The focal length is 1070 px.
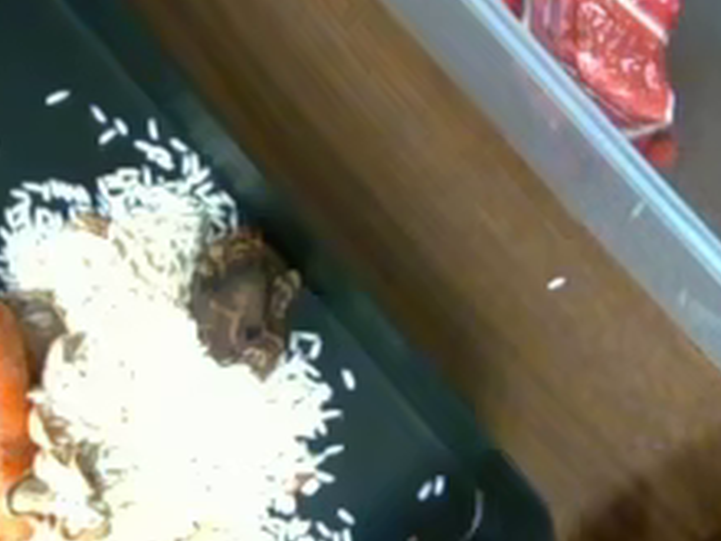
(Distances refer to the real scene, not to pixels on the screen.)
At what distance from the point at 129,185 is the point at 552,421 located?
0.508ft

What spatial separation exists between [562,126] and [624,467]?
0.135 meters

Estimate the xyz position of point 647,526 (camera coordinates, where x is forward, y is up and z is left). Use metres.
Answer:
(0.365, -0.083, -0.091)

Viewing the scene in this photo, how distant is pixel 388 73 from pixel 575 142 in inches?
3.11

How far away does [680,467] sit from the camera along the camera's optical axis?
1.200ft

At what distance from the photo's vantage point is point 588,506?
36.1 centimetres

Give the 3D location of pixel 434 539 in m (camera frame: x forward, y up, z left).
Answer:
(0.352, -0.087, -0.022)

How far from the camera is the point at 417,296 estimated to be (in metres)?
0.347

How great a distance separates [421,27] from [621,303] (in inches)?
4.31

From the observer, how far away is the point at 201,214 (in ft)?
1.078

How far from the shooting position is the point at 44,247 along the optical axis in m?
0.319

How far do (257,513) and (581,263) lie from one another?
13.0cm

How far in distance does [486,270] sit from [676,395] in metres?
0.074

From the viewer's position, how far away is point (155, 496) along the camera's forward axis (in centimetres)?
32.5

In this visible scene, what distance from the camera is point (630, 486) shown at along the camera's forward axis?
36.3 centimetres

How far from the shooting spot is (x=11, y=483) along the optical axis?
30.2 cm

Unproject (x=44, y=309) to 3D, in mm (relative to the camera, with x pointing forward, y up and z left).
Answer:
(318, -12, 98)

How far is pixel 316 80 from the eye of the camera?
33.7cm
